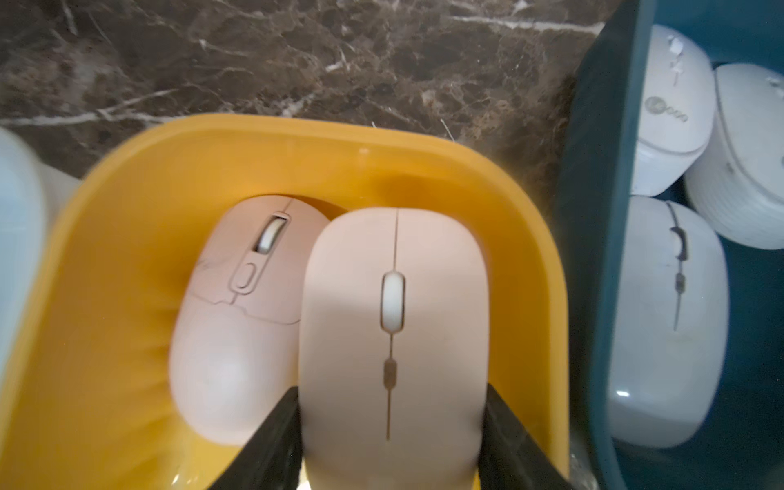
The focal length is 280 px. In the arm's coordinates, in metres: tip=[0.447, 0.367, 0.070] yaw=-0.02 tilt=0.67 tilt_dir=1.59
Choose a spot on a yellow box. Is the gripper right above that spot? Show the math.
Yellow box: at (94, 429)
Where the gripper would land: (391, 400)
Offset right in the picture ≈ -0.102 m
Offset up in the picture ≈ -0.010 m
Picture right, in the arm's axes = (cos(yaw), sin(yaw)) = (cos(-0.02), sin(-0.02)) = (1.000, -0.020)
Picture up, in the arm's axes = (-sin(yaw), cos(yaw)) = (0.020, 1.000)
Move = offset right × picture right + offset up × picture up = -0.102 × (1.000, -0.020) + (-0.010) × (0.020, 1.000) = (-0.102, -0.008) m
New position = tip + move = (0.447, 0.367) + (-0.102, -0.008) = (0.345, 0.359) m
Distance to move = √((-0.102)² + (-0.008)²) = 0.102 m
Lined up (within 0.02 m)? 0.102 ≥ 0.02, so no
